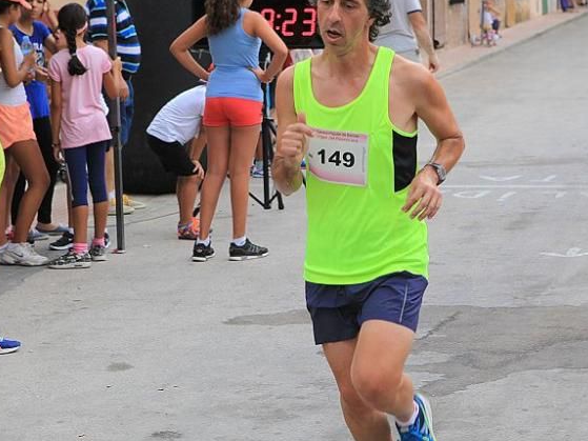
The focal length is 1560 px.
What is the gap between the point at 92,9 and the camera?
36.7ft

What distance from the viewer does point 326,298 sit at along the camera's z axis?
486cm

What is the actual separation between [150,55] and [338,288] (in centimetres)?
839

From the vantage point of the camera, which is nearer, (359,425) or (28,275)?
(359,425)

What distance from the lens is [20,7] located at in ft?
31.6

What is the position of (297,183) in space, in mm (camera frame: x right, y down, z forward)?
(10, -115, 4863)

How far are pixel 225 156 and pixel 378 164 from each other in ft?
17.5

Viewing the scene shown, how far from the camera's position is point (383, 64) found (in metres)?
4.82

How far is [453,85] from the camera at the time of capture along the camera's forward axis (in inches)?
969

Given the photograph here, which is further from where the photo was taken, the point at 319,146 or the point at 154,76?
the point at 154,76

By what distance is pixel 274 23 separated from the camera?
11914mm

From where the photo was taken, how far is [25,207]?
9.79m

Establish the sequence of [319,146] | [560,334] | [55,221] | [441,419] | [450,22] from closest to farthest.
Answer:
[319,146] → [441,419] → [560,334] → [55,221] → [450,22]

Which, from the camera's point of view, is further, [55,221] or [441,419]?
[55,221]

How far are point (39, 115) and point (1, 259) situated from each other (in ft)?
3.37

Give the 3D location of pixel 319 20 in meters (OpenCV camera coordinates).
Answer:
(0.08, -0.62, 4.83)

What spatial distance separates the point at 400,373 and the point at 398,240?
1.36 ft

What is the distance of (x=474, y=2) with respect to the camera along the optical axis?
37272 millimetres

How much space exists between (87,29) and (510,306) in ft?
14.5

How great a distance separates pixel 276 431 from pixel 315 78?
5.90 ft

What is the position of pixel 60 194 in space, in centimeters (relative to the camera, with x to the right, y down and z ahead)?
(-196, -22, 1308)

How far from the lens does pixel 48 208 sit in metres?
11.1

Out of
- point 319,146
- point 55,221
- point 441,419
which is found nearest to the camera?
point 319,146
